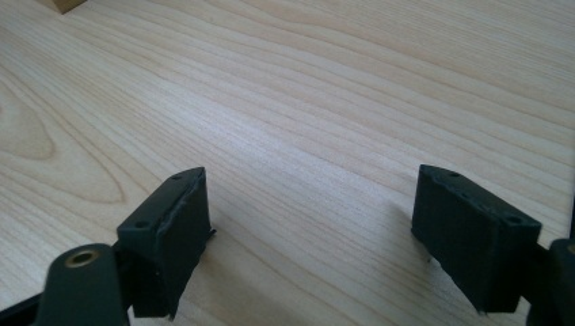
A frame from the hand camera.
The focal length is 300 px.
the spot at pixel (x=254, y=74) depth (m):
0.140
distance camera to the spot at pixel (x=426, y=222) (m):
0.084
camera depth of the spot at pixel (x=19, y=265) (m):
0.097
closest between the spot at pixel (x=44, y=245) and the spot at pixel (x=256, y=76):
spot at pixel (x=44, y=245)
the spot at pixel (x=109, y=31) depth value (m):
0.156
